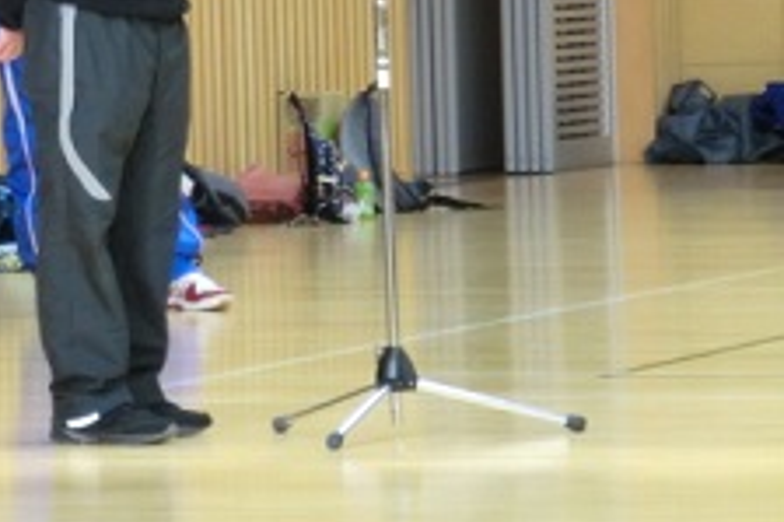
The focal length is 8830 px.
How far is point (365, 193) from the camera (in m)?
30.311
